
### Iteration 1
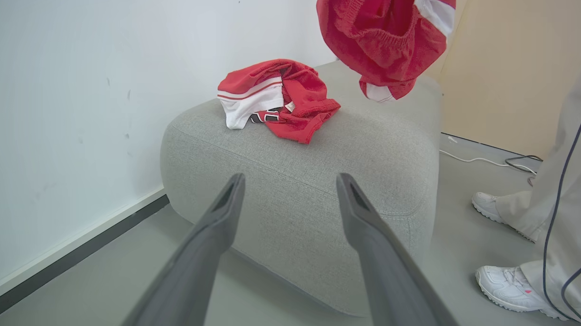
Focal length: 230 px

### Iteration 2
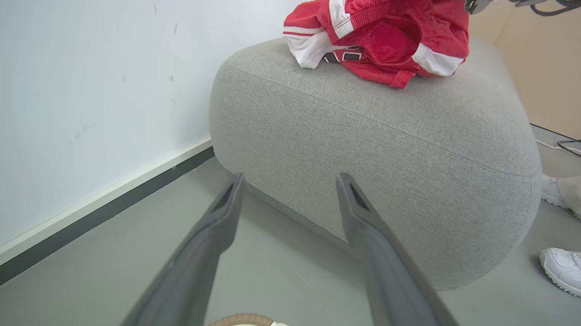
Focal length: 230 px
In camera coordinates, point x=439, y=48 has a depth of 0.297 meters.
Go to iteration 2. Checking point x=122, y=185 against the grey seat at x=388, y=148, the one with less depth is the grey seat at x=388, y=148.
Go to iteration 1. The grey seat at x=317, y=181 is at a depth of 0.360 meters.
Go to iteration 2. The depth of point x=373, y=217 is 0.085 meters.
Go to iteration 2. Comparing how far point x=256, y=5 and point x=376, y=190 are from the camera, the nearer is point x=376, y=190.
